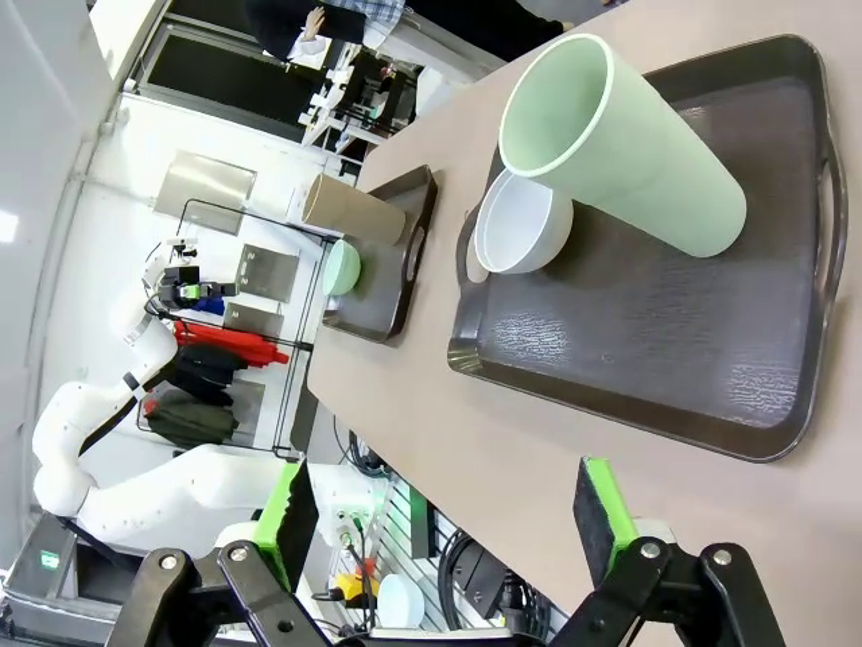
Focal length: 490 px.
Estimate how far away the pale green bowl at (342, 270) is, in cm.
93.4
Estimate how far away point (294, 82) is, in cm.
392.4
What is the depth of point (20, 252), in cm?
257.3
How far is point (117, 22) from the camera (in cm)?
277.8
